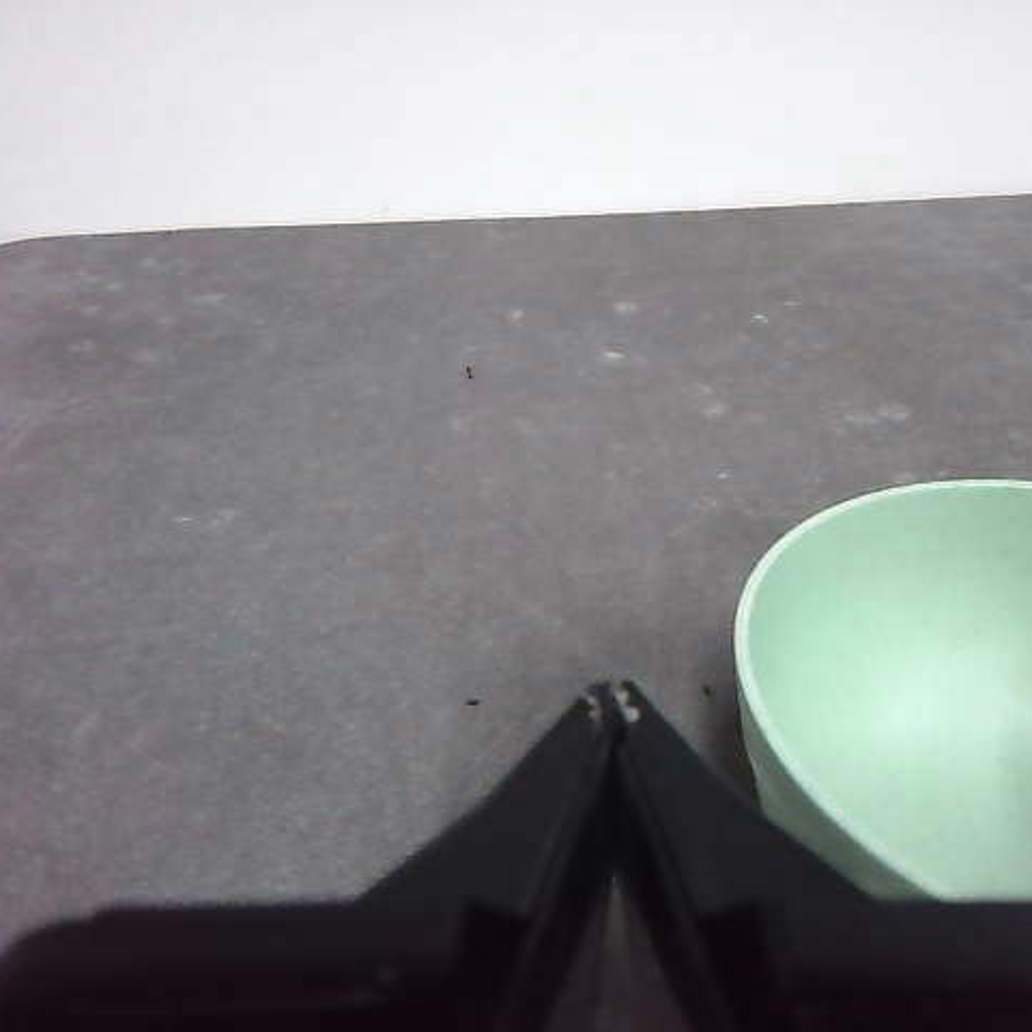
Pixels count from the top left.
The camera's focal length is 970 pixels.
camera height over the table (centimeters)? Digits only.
21.1
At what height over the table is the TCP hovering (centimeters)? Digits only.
11.7
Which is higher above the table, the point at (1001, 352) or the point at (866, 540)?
point at (866, 540)
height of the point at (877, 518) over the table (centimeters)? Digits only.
7.0
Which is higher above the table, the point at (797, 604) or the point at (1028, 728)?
point at (797, 604)
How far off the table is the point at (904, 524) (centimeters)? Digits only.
6.7
